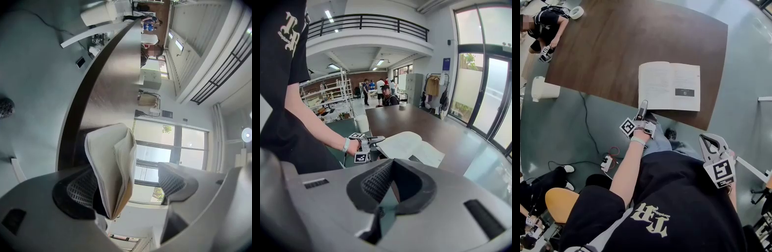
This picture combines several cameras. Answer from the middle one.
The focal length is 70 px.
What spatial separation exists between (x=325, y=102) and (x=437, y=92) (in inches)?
159.21

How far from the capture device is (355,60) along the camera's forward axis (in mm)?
3385

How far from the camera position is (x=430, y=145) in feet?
1.371

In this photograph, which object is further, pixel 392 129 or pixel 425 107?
pixel 425 107

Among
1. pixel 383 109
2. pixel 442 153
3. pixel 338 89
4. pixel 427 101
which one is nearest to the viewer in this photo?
pixel 442 153

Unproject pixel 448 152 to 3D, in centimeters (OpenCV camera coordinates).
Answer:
(40.5, 18.4, 38.0)

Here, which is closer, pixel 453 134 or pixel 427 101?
pixel 453 134

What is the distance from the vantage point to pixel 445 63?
1565 mm

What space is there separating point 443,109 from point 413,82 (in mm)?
1899

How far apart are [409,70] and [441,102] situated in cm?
349.0

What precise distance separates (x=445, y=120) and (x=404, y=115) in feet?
7.622

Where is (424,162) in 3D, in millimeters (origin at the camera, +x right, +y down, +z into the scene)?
(191, 188, 330)

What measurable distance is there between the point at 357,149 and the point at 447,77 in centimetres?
303.0

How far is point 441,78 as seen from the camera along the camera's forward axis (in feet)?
5.797

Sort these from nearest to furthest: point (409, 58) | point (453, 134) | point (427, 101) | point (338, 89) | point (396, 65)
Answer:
point (453, 134) < point (427, 101) < point (409, 58) < point (396, 65) < point (338, 89)

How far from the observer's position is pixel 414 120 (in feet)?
2.477

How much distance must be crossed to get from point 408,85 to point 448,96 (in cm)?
213.1

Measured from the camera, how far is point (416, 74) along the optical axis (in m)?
2.699

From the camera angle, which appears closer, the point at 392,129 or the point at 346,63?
the point at 392,129

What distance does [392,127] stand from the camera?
2.198 ft

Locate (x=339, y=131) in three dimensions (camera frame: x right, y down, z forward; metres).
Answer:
(-1.321, 0.169, 1.985)

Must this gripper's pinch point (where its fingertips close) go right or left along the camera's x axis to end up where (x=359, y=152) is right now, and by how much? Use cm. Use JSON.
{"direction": "left", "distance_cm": 11.3}

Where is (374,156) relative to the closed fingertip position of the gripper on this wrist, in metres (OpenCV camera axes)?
(-0.063, 0.111, 0.262)

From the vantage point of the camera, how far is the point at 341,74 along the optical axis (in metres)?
1.780

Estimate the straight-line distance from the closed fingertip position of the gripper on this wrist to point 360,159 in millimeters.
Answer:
241

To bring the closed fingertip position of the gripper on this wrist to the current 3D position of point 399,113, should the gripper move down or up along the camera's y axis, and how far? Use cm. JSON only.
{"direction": "up", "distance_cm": 21.0}

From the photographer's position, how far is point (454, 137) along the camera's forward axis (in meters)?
0.487
